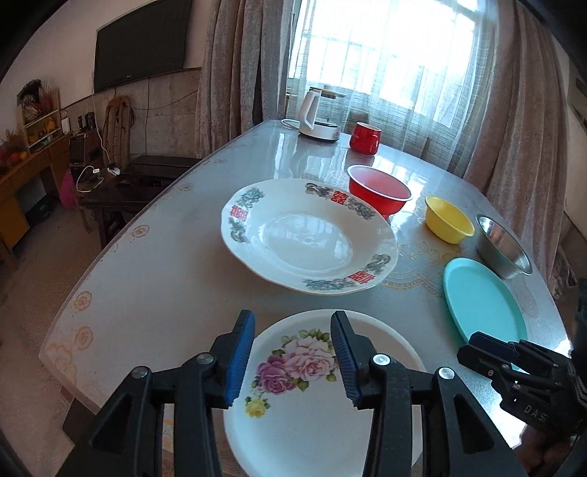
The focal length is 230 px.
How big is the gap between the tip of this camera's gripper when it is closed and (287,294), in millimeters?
87

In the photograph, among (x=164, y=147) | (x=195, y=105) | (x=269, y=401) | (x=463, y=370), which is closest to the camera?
(x=269, y=401)

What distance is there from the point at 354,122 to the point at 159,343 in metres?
1.212

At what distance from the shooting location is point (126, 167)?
118.6cm

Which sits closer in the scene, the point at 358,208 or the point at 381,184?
the point at 358,208

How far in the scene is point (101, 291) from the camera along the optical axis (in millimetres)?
176

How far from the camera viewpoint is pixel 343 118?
3.171 ft

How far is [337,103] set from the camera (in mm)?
921

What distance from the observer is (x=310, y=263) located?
0.241 m

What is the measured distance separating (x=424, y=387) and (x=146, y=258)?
0.269 m

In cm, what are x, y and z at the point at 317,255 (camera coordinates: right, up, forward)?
(2.8, 0.1, 25.0)

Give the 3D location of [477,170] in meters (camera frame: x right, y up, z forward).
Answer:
(0.946, 0.436, 0.797)

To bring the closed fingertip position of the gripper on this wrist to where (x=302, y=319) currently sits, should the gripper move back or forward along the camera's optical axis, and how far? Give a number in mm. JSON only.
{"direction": "forward", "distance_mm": 37}

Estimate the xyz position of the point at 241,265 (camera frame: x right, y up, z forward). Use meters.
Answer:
(-0.054, -0.010, 0.235)

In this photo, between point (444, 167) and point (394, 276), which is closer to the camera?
point (394, 276)

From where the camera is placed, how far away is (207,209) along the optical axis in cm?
29.9

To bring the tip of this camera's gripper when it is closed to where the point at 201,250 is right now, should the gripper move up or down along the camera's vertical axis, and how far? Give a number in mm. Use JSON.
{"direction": "up", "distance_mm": 42}

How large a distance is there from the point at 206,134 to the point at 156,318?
4.124 ft

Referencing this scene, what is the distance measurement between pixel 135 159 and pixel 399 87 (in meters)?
1.713

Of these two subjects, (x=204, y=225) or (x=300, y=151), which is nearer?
(x=204, y=225)

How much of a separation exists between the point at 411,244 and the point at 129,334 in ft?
1.235

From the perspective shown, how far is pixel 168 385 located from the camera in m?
0.062

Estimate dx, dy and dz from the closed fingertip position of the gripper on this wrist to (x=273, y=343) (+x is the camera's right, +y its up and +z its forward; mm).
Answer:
(-13, -29, 26)

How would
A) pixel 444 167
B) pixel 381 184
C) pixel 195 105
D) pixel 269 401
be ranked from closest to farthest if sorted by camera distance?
1. pixel 269 401
2. pixel 381 184
3. pixel 444 167
4. pixel 195 105

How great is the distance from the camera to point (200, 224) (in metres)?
0.272

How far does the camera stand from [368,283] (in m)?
0.193

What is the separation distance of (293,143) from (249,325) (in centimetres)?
57.6
